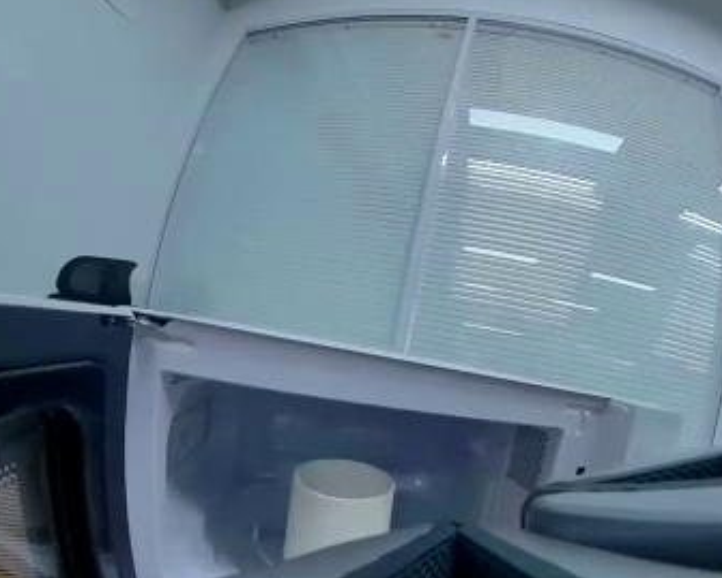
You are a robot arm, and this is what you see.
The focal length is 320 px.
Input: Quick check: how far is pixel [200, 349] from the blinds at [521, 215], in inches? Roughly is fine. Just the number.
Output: 41
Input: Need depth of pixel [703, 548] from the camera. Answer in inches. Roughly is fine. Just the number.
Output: 1
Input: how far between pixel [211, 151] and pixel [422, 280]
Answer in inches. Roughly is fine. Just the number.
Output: 46
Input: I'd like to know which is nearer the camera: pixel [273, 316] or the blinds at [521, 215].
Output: blinds at [521, 215]
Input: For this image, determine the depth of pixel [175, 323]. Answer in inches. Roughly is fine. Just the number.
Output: 7
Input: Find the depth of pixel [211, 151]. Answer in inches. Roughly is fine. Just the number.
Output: 59
